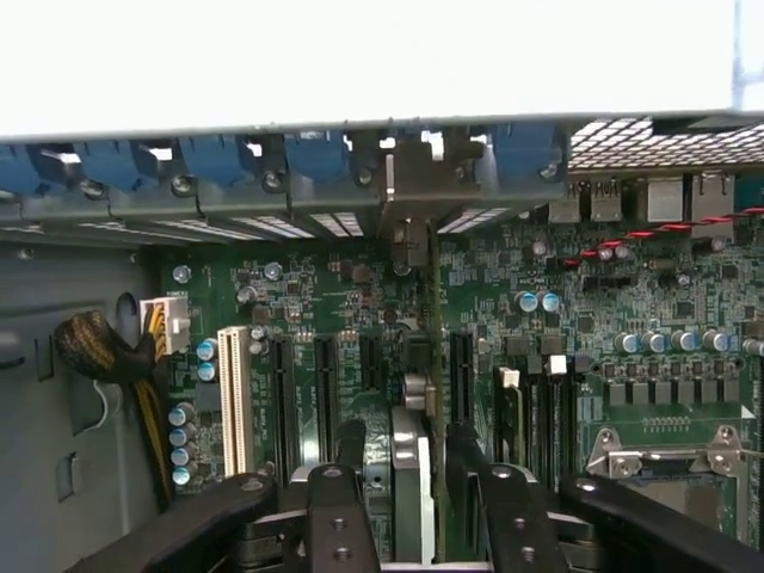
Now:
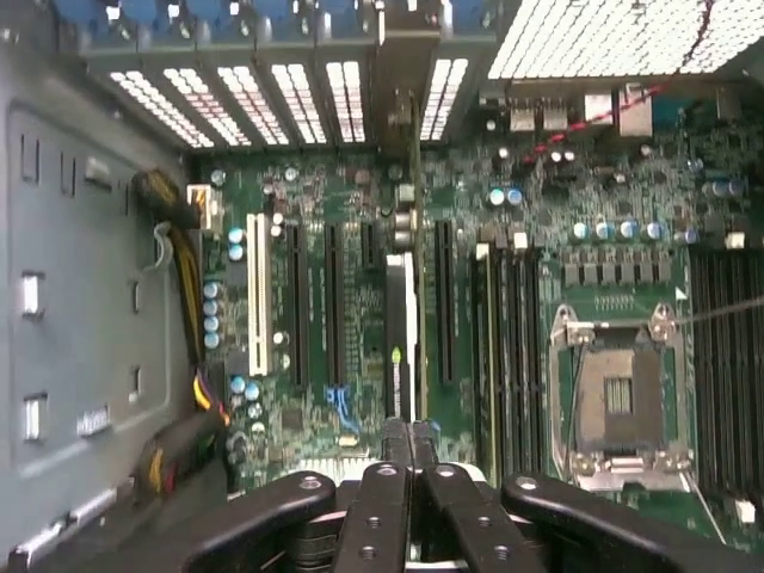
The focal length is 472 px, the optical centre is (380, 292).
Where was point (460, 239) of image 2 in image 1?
[481, 351]
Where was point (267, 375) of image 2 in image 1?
hidden
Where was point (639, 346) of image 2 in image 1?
[694, 478]
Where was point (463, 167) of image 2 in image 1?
[487, 260]
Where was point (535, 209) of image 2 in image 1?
[574, 312]
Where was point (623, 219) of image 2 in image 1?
[682, 323]
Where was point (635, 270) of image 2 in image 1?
[695, 388]
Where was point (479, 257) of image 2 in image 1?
[506, 385]
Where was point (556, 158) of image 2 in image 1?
[605, 256]
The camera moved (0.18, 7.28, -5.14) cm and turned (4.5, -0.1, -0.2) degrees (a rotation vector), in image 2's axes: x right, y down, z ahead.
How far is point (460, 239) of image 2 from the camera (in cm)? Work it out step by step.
Same point in image 1: (481, 351)
Lens distortion: small
Corrected for the turn = (481, 351) rotated by (-4.5, 0.1, 0.2) degrees = (483, 389)
Parallax in y = 389 − 239 = 150 px
Pixels from centre = 389 − 292 = 97 px
Depth = (focal length × move down − pixels from centre × move ahead) / parallax = (472 × 7.28 − 97 × (-5.14)) / 150 = (3436.16 − (-498.58)) / 150 = 3934.74 / 150 = 26.2 cm
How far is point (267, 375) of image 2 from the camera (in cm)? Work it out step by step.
Same point in image 1: hidden, so can't triangulate
Depth by eye ≈ 25.9 cm
